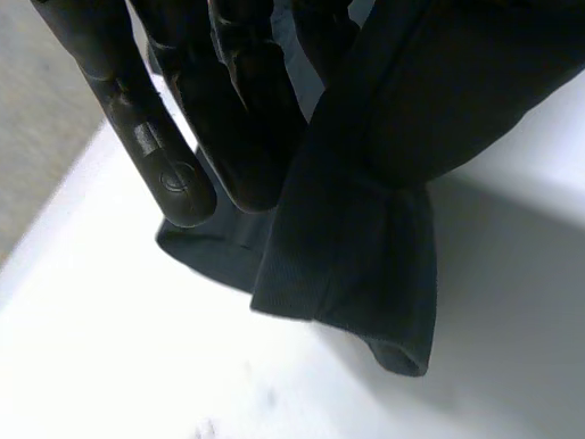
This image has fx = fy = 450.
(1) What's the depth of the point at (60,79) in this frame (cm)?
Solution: approximately 61.5 centimeters
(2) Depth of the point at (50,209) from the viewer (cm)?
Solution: approximately 66.8 centimeters
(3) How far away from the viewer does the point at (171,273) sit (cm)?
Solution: approximately 44.1 centimeters
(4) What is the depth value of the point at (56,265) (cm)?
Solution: approximately 59.7 centimeters
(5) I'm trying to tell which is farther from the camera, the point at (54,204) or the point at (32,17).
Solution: the point at (54,204)
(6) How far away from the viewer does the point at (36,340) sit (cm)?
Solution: approximately 53.4 centimeters
